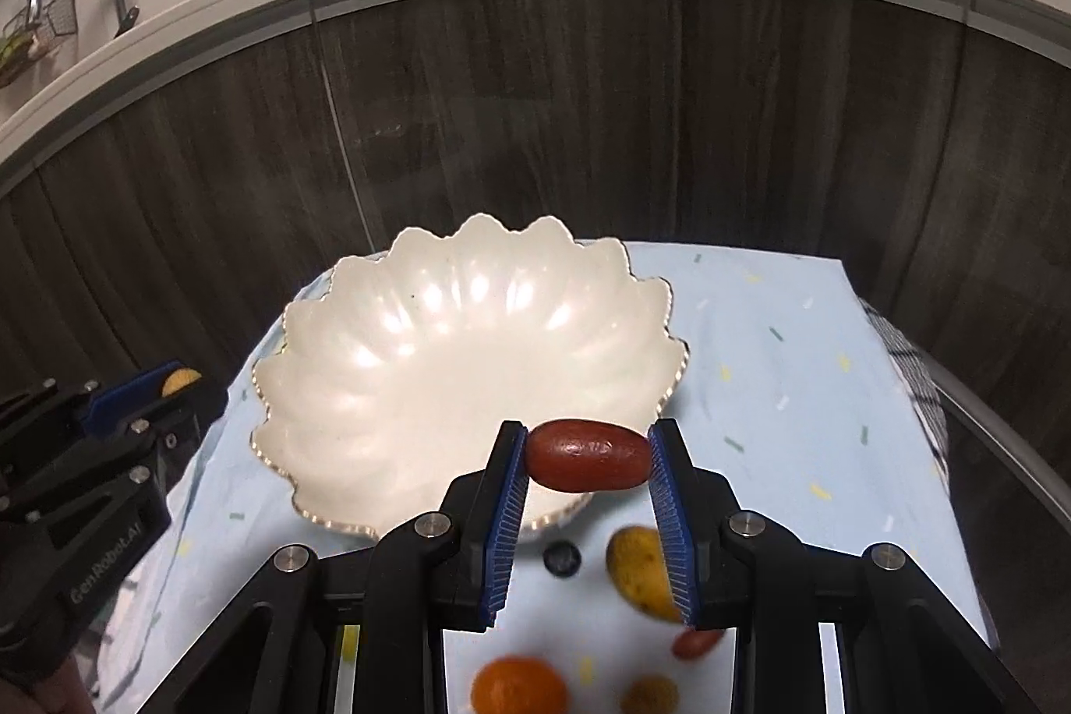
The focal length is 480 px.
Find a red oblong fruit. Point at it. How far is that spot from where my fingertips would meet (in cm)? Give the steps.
Where the fingertips would meet: at (590, 440), depth ≈ 12.9 cm
Red oblong fruit: at (569, 454), depth ≈ 10.6 cm
Ahead = object depth - fingertip depth = 10.6 - 12.9 = -2.3 cm
Right of the fingertips ≈ -0.5 cm
Down from the fingertips ≈ -0.3 cm
Distance = √(ahead² + right² + down²) = √((-2.3)² + (-0.5)² + (-0.3)²) = 2.4 cm
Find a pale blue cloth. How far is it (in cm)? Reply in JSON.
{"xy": [794, 402], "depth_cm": 30.9}
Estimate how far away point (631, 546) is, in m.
0.219
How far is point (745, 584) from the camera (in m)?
0.063
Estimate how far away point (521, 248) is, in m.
0.391
